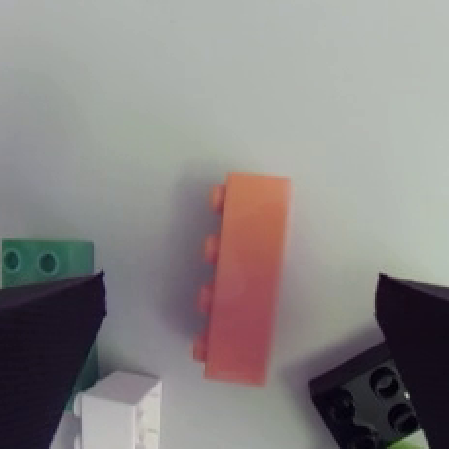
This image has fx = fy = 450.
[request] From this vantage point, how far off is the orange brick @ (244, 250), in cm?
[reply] Around 12.7 cm.
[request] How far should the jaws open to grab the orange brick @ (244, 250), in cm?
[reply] Around 1.9 cm.
